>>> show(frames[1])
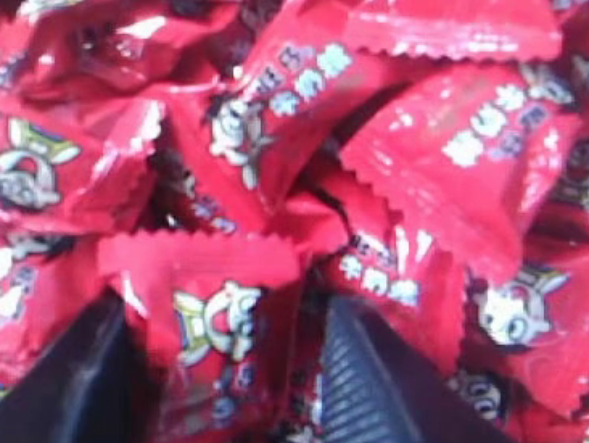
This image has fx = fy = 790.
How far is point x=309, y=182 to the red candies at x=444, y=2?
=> 4 centimeters.
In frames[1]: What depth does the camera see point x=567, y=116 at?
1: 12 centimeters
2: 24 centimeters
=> 1
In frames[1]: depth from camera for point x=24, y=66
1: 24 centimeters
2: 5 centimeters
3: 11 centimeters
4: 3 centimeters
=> 3
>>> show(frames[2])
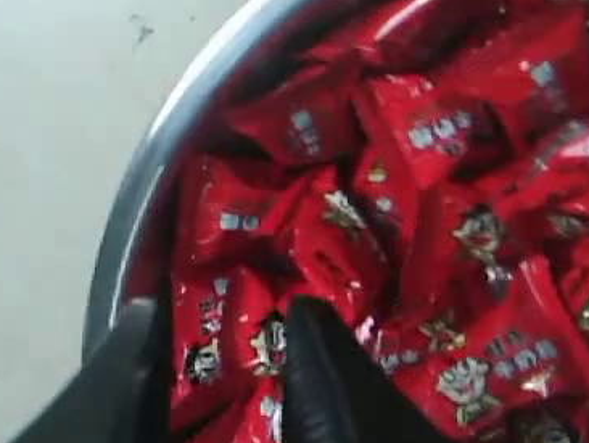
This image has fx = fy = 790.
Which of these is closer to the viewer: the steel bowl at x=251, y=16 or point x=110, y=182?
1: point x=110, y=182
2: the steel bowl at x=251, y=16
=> 2
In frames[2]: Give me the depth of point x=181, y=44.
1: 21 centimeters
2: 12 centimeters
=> 1
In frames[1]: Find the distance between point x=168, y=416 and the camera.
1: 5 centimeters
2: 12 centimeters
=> 2
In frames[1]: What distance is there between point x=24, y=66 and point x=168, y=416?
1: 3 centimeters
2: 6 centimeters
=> 2
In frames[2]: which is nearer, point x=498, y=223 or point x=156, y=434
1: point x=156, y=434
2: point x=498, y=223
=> 1
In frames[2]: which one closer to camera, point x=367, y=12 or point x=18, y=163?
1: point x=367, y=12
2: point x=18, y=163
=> 1
